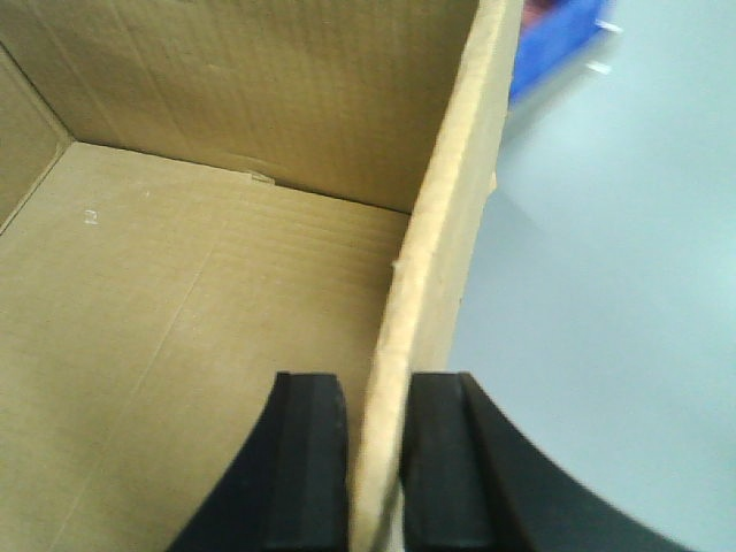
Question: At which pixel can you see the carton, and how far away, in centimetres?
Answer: [173, 323], 31.3 centimeters

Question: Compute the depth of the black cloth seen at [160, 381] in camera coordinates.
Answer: Can't see any black cloth.

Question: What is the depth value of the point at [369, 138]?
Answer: 31.1 centimeters.

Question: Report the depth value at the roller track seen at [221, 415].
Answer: Not found.

